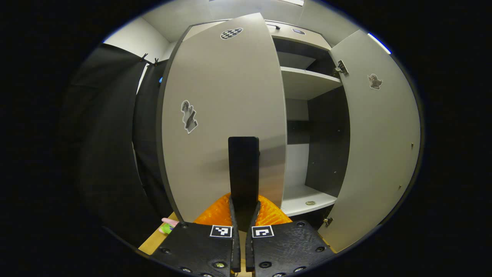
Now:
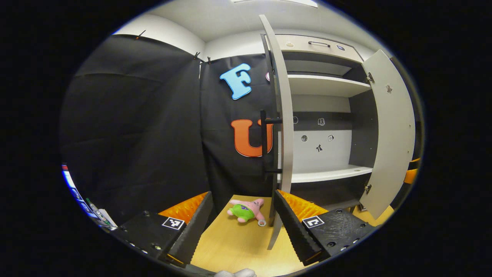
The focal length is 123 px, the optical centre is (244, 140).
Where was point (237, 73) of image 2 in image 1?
hidden
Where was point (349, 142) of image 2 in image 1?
[305, 160]
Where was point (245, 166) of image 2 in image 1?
hidden
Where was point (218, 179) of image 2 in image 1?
[156, 194]
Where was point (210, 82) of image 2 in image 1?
[150, 86]
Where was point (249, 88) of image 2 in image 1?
hidden
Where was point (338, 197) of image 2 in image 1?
hidden
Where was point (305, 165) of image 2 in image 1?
hidden
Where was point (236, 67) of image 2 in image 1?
hidden
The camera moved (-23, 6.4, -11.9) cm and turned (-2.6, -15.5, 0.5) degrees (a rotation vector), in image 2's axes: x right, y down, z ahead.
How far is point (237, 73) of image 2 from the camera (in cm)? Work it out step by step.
Same point in image 1: hidden, so can't triangulate
Depth ~ 86.2 cm
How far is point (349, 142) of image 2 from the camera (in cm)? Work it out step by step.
Same point in image 1: (305, 160)
Lens distortion: too large to triangulate
Depth ~ 56.2 cm
